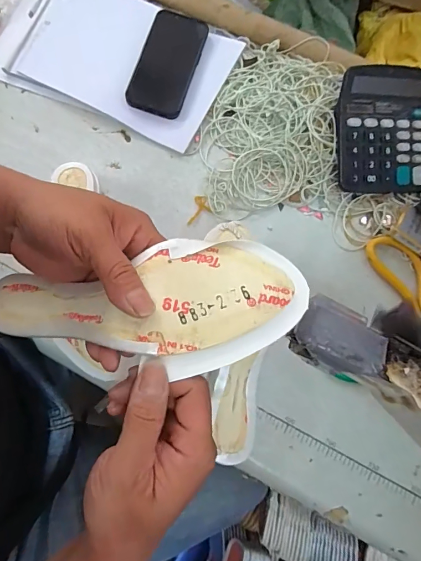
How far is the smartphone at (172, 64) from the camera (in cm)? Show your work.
Edge pixels: (183, 15), (148, 113)
True size parallel to the image plane ≈ 13.9 cm
Size in pixels = √((183 - 148)² + (113 - 15)²) = 104 px
Focal length ≈ 380 px
Distance from the camera = focal length × true size / size in pixels = 380 × 13.9 / 104 = 50.8 cm
